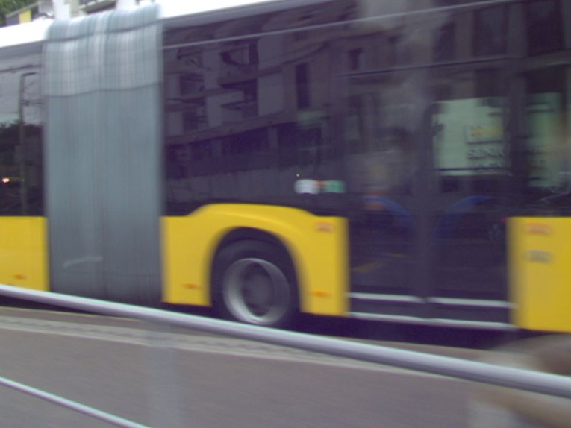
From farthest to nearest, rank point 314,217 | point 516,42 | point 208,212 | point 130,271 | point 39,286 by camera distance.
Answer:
1. point 39,286
2. point 130,271
3. point 208,212
4. point 314,217
5. point 516,42

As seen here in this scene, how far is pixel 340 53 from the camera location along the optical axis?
629 cm

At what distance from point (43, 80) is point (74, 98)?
468 millimetres

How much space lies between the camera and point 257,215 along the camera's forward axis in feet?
22.1

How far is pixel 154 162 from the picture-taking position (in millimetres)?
7288

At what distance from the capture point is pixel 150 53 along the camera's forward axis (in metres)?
7.33

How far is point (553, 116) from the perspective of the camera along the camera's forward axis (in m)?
7.88

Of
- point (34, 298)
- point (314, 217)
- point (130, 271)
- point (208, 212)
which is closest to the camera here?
point (314, 217)

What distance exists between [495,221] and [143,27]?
3958 mm

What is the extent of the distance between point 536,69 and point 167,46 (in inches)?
147

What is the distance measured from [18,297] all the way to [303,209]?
4787mm

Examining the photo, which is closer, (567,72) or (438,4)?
(438,4)

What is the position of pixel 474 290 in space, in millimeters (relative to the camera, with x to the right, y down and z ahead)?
(1452, 568, 5847)

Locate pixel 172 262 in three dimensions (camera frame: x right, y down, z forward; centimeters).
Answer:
(-110, 46, 720)

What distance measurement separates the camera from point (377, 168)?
706cm

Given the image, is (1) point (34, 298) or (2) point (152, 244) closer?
(2) point (152, 244)

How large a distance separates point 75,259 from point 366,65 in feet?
12.3

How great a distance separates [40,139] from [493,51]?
191 inches

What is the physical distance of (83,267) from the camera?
25.7ft

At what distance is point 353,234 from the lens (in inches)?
247

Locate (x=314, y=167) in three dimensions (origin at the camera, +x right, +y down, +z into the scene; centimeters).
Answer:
(25, -40, 649)

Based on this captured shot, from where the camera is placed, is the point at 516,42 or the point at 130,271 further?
the point at 130,271

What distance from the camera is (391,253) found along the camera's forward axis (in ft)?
20.6
